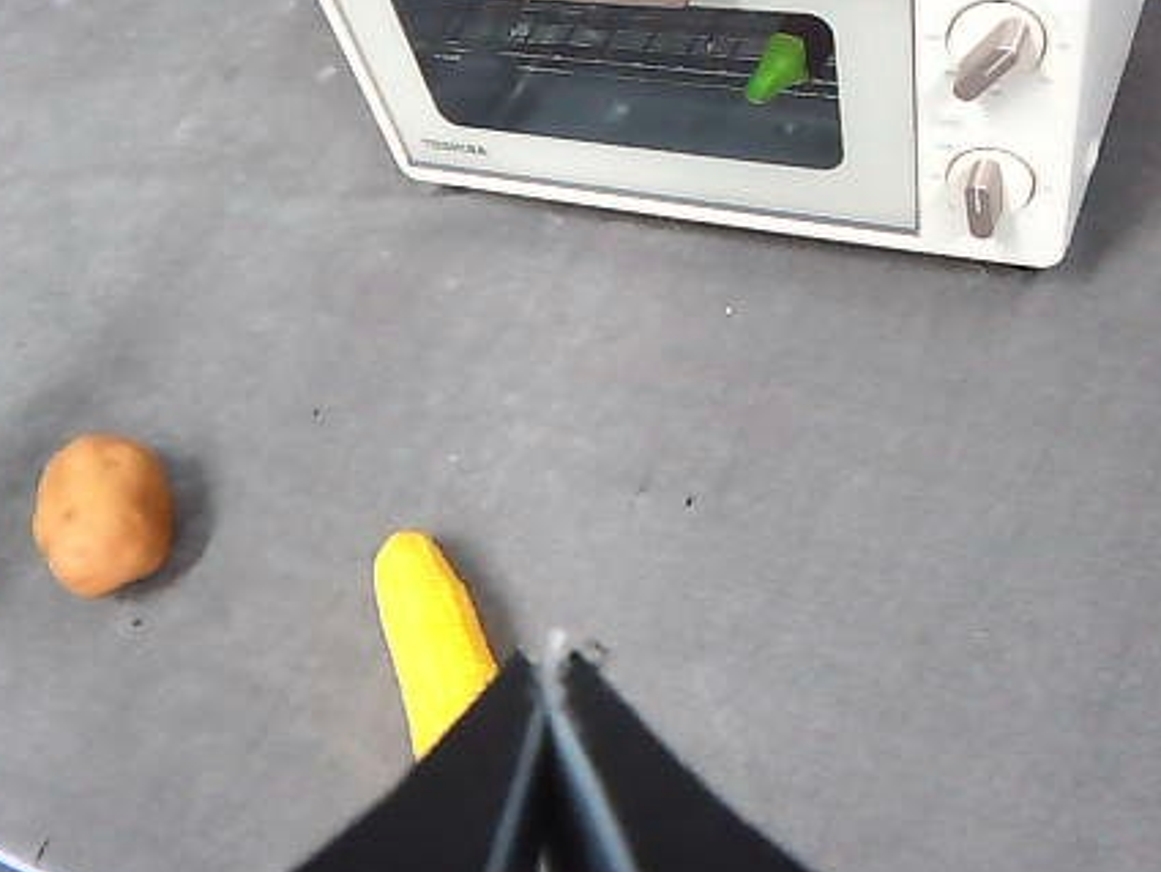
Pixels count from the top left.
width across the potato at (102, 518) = 6.4 cm
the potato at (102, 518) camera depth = 58.7 cm
